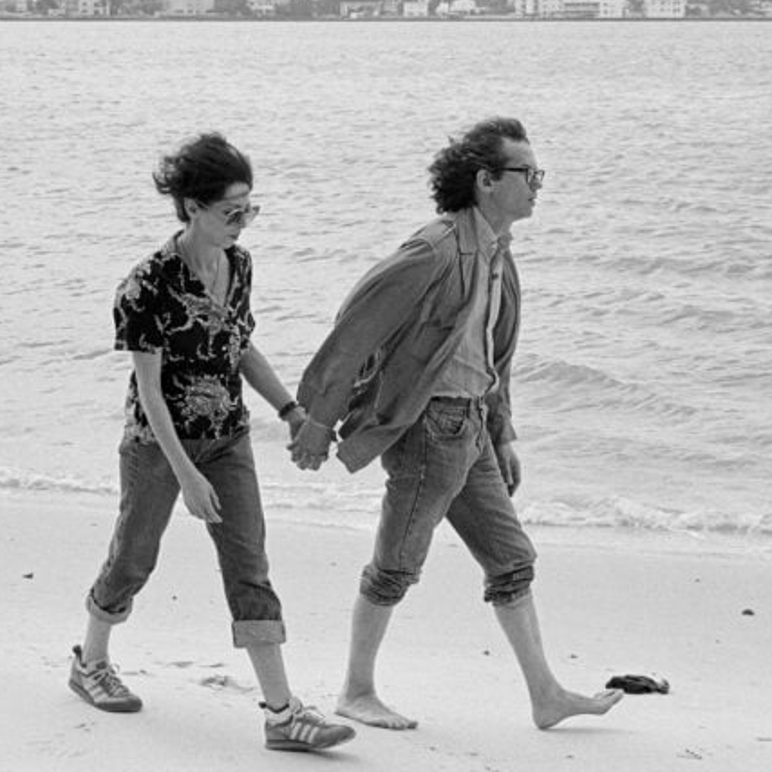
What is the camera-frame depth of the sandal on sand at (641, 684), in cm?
514.5
